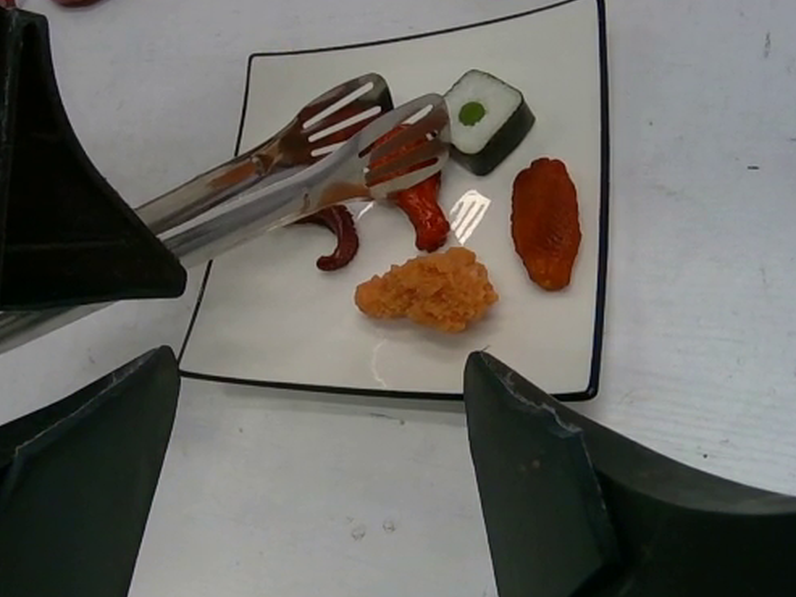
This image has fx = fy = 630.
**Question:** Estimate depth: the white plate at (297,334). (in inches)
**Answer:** 13.3in.

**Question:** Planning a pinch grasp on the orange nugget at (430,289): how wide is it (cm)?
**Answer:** 3.5cm.

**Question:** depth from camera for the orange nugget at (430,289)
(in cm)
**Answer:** 28.2cm.

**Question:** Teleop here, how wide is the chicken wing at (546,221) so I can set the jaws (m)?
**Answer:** 0.032m.

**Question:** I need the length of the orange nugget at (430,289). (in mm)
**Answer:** 60mm.

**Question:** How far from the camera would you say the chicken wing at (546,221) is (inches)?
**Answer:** 11.4in.

